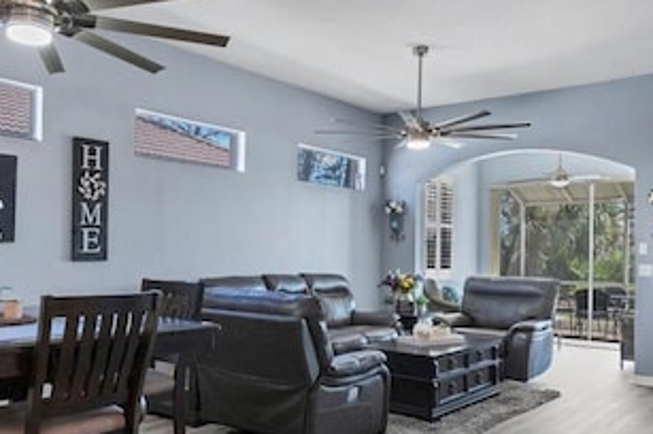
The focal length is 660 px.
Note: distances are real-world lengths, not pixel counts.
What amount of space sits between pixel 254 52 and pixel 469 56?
198 centimetres

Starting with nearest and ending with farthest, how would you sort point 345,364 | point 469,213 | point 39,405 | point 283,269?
point 39,405 → point 345,364 → point 283,269 → point 469,213

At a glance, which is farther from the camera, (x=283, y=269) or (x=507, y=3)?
(x=283, y=269)

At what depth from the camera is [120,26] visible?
3.04m

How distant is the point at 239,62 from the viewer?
6.54 m

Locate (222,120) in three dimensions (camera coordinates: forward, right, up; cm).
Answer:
(646, -104, 94)

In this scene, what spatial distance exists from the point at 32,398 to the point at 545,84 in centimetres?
645

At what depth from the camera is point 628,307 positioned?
9737 mm

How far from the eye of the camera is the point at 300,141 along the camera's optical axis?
7515 millimetres

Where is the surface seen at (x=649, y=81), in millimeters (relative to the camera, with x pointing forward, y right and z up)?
(6868, 3209, 1336)

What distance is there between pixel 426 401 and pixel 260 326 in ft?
5.39

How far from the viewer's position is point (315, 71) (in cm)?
686

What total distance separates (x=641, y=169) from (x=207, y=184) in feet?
14.2

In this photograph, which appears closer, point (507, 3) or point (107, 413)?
point (107, 413)

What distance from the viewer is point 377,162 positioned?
8862mm

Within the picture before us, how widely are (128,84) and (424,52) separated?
103 inches

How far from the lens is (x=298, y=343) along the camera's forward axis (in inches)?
148

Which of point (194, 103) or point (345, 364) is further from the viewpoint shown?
point (194, 103)

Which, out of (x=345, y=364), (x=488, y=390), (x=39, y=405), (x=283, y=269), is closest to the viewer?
(x=39, y=405)

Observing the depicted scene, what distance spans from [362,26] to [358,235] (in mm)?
3519

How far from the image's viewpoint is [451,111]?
8417 millimetres

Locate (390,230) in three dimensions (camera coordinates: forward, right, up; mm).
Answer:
(8810, 825, -195)

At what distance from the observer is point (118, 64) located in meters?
5.42
